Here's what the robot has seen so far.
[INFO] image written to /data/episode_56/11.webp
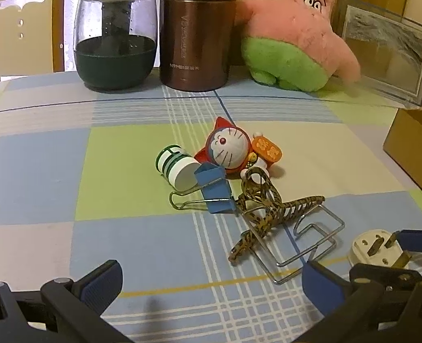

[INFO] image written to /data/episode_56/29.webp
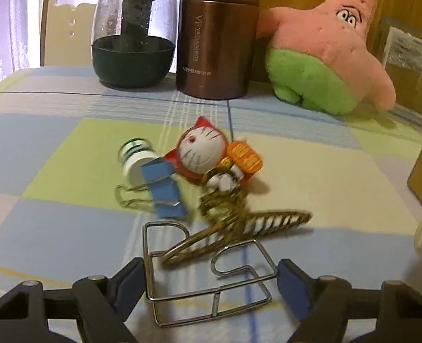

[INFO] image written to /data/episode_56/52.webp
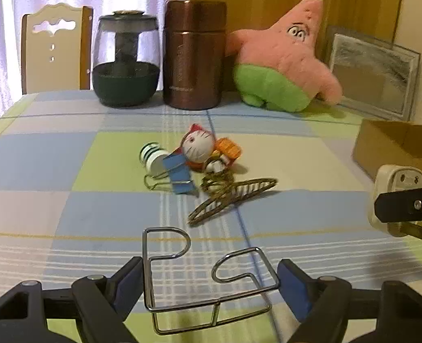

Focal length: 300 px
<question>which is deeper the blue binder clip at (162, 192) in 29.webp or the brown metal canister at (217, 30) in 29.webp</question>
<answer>The farther one is the brown metal canister.</answer>
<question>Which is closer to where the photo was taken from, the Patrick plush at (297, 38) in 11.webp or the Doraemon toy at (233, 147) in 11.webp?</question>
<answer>The Doraemon toy, it seems.</answer>
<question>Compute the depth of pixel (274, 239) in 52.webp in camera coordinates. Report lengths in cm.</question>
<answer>Roughly 27.1 centimeters.</answer>
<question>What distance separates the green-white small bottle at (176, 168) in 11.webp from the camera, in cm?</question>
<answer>The depth is 25.5 centimeters.</answer>
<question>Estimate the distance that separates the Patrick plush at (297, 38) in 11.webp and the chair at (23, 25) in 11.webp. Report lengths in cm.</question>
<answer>The distance is about 97.1 centimeters.</answer>
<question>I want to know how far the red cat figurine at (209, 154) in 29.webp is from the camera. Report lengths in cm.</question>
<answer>The depth is 23.5 centimeters.</answer>
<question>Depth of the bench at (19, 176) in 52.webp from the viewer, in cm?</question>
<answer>The bench at (19, 176) in 52.webp sits about 31.6 centimeters away.</answer>
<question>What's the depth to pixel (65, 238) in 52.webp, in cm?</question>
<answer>I'd say 24.6 centimeters.</answer>
